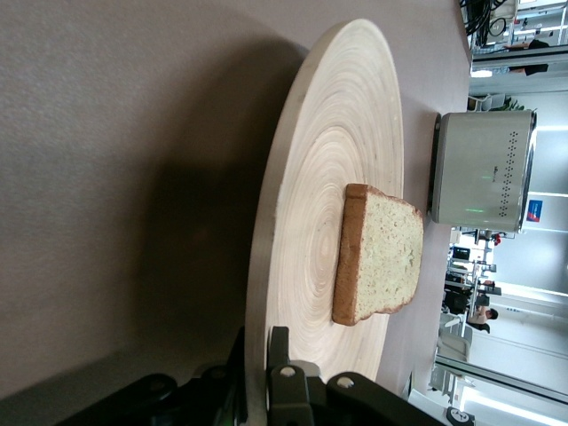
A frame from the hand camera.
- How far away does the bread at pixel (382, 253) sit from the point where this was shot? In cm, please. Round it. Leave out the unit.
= 30
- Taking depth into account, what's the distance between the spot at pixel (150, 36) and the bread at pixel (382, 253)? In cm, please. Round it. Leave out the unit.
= 24
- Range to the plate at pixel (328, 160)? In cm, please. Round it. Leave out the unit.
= 23
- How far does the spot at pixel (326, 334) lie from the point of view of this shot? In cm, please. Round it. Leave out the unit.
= 26
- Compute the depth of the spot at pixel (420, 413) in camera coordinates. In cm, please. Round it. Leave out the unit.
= 9
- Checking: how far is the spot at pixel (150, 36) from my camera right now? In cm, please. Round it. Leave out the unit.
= 13
